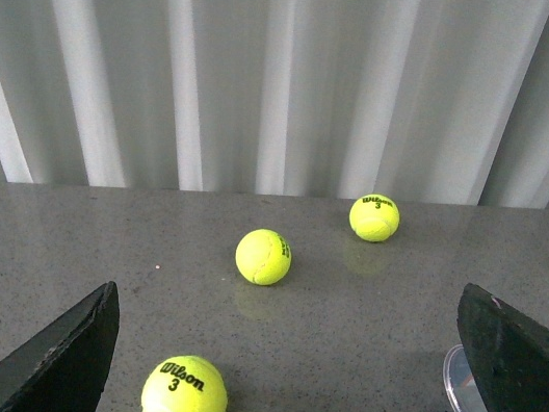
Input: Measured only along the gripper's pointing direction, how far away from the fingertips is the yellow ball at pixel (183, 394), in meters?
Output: 0.13 m
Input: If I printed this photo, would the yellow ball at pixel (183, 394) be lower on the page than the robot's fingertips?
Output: yes
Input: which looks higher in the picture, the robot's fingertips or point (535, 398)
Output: the robot's fingertips
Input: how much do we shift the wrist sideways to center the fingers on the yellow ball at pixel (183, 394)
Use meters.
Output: left: 0.06 m
